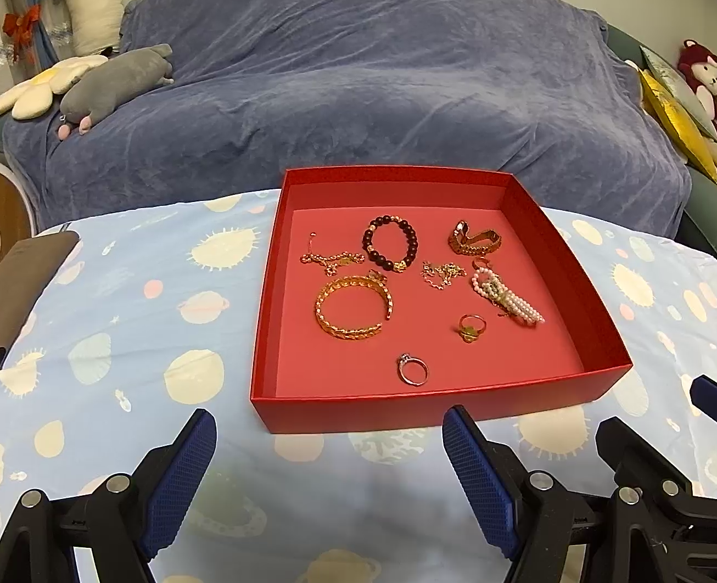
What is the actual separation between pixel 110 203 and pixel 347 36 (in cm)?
87.2

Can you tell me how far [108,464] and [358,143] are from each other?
2.425ft

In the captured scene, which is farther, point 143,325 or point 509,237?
point 509,237

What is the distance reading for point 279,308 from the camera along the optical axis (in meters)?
0.24

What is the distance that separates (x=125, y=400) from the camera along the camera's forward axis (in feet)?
0.63

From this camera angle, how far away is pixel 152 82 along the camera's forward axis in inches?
33.01

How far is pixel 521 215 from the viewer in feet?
1.04

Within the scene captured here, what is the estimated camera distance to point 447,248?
0.31m

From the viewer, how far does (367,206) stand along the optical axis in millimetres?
351

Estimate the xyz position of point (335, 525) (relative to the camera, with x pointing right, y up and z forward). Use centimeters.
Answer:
(-1.0, -12.7, 15.4)

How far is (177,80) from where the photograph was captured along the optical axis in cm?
91.2

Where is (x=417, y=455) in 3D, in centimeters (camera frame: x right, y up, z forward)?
(3.7, -9.6, 18.4)

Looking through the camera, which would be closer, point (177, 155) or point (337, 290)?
point (337, 290)

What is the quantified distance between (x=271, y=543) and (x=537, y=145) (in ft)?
2.97

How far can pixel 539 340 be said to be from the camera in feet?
0.80

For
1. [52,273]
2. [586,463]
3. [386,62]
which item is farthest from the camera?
[386,62]

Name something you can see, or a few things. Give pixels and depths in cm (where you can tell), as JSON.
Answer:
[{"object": "red tray", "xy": [439, 414]}, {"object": "dark bead bracelet", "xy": [390, 243]}, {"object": "printed tablecloth", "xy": [110, 373], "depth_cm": 20.4}, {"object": "blue sofa cover", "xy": [357, 92], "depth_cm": 69.9}, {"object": "pearl strand", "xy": [508, 295]}, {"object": "gold bangle", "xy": [354, 306]}]

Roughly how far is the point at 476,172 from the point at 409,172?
7.3 cm
